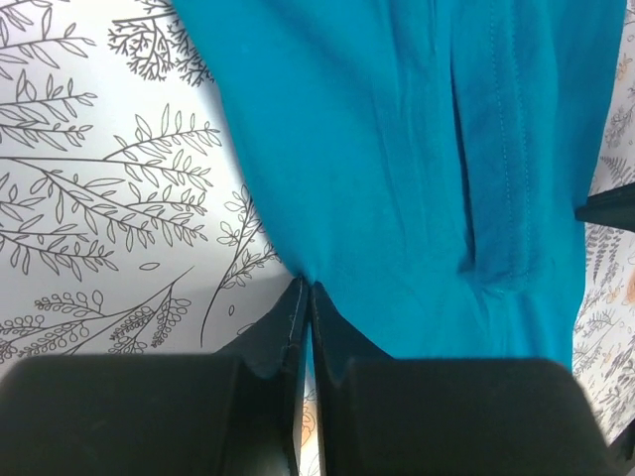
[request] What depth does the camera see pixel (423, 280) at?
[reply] ~18.3 centimetres.
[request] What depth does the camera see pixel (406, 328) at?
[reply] ~19.2 centimetres.
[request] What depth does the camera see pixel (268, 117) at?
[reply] ~12.1 centimetres.
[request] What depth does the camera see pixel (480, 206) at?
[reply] ~17.7 centimetres.
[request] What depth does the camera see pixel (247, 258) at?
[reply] ~13.7 centimetres.
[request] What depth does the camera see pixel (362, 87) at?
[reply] ~13.1 centimetres.
